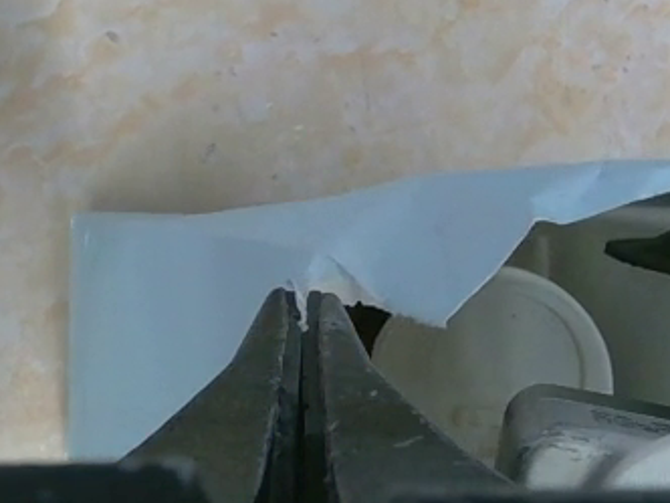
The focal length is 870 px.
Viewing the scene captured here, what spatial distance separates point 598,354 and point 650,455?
0.204m

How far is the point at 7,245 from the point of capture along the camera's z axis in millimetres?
378

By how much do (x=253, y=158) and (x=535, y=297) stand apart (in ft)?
0.525

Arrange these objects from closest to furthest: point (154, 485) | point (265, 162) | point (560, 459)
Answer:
point (154, 485) < point (560, 459) < point (265, 162)

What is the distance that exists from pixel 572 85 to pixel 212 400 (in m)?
0.429

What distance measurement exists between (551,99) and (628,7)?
3.05 inches

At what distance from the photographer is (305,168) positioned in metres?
0.429

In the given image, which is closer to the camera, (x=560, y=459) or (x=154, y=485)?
(x=154, y=485)

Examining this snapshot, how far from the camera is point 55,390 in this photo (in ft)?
1.272

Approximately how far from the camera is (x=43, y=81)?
38.1cm

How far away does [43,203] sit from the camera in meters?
0.383

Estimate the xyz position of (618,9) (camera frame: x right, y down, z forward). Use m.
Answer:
(0.162, -0.139, 0.496)

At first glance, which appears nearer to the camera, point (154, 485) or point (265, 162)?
point (154, 485)

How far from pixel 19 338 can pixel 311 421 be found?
317mm

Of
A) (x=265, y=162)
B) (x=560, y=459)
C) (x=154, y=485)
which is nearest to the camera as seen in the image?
(x=154, y=485)

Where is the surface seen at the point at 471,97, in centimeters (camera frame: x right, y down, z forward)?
(7.2, -8.2, 46.2)

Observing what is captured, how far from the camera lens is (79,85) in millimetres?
387

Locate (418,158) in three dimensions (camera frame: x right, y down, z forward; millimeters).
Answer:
(43, -49, 452)

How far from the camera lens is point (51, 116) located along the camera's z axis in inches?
15.07

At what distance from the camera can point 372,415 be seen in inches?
3.68

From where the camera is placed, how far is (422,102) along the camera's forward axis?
17.78 inches

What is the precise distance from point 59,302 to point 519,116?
25.8cm
